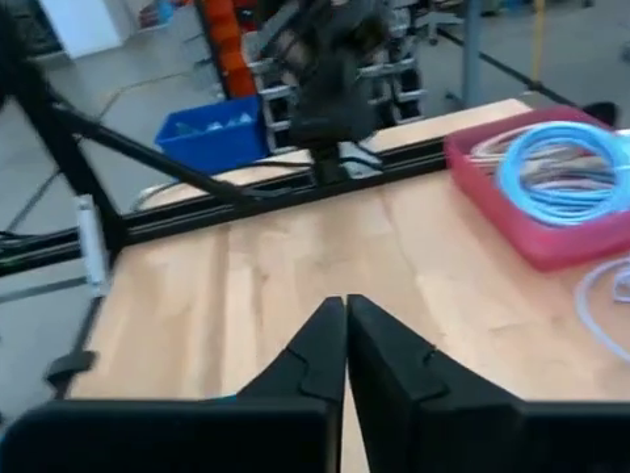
Pixel x=109, y=33 is at a depth of 572 centimeters.
Pixel x=412, y=28 is at a depth of 212 centimeters.
Pixel x=466, y=71 is at a depth of 251 centimeters.
Pixel x=246, y=51 is at a depth of 222 centimeters.
Pixel x=540, y=181 is at a depth of 53 centimeters.
